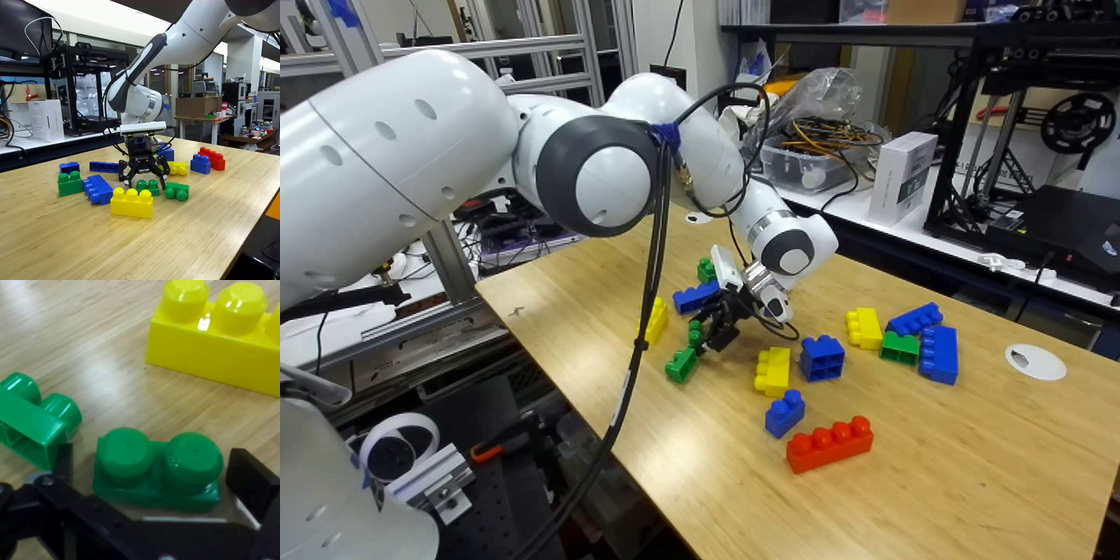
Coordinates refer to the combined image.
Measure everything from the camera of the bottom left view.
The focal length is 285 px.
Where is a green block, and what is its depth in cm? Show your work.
Pixel: (157, 474)
Endpoints: (155, 507), (161, 441)
Span in the image = sqrt((161 - 155)**2 + (507 - 441)**2) = 66 px
True span ~ 3.3 cm
Depth = focal length * true span / span in the image = 285 * 3.3 / 66 = 14.2 cm
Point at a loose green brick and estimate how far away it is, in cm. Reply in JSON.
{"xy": [19, 415], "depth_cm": 15.0}
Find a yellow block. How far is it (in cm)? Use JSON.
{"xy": [231, 357], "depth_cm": 17.5}
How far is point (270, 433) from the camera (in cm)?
17.2
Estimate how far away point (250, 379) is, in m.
0.182
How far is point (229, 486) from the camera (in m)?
0.158
